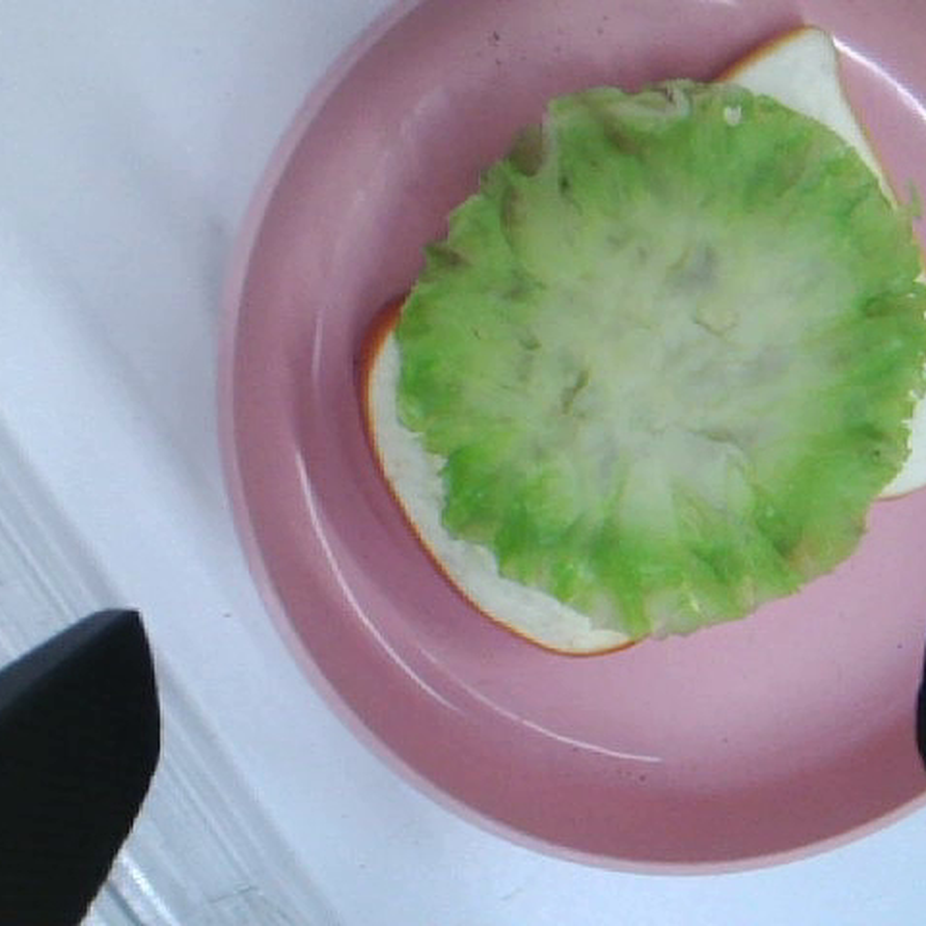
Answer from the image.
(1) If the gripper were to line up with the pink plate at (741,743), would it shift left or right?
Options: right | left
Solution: right
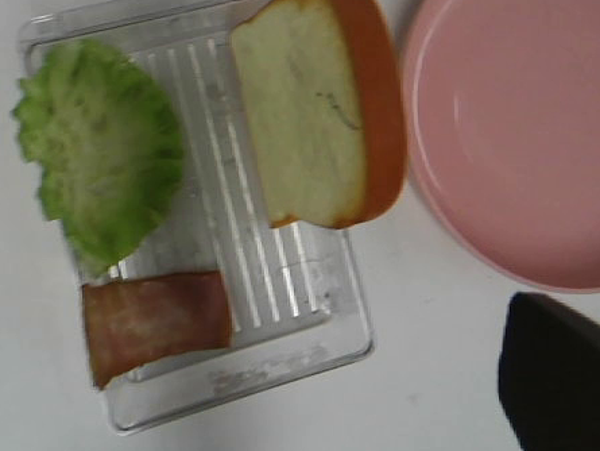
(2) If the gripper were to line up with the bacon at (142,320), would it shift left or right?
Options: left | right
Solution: left
